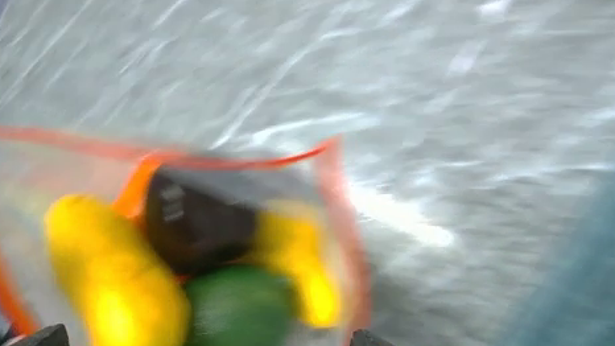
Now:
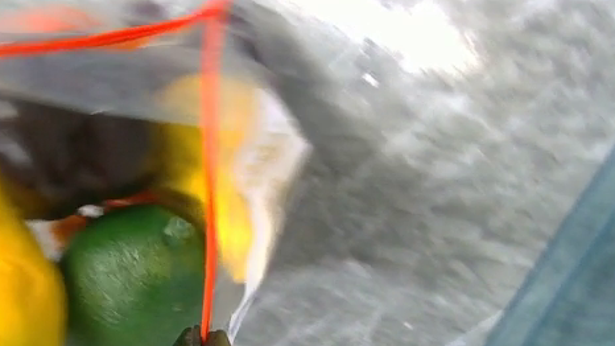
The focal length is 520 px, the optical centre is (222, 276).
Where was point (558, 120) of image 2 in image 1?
[514, 255]
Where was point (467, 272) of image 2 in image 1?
out of view
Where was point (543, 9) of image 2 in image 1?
[502, 183]
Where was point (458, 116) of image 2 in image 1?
[445, 246]
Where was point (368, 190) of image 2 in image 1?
[376, 293]
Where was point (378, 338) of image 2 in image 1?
out of view
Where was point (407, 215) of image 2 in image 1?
[404, 314]
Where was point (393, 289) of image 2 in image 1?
out of view
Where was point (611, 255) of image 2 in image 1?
out of view
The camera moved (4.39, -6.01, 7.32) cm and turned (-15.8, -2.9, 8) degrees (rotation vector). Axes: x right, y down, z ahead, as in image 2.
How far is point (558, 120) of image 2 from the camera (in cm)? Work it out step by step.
Match in image 1: (514, 255)
Lens distortion: small
Without the rotation = (514, 255) rotated by (15.8, 2.9, -8) degrees = (553, 56)
Parallax in y = 56 - 120 = -64 px
Pixels from centre = 56 - 276 = -220 px
Depth = (focal length * move down - pixels from centre * move ahead) / parallax = (520 * (-6.01) - (-220) * 7.32) / (-64) = (-3125.2 - (-1610.4)) / (-64) = -1514.8 / (-64) = 23.7 cm
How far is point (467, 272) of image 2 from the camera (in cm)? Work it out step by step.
Match in image 1: out of view, so can't triangulate
Depth by eye: about 27.2 cm
